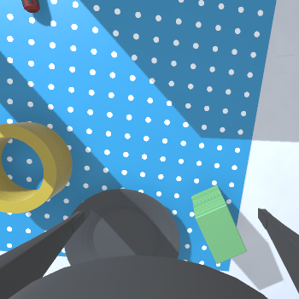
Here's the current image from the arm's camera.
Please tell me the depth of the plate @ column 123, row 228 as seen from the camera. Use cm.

38.4 cm.

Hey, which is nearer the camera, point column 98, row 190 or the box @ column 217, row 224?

The box @ column 217, row 224.

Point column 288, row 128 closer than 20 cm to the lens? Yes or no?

No.

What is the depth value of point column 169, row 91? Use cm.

35.3 cm.

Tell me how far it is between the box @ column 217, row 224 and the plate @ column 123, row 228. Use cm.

14.6 cm.

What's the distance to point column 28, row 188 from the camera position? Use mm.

393 mm.

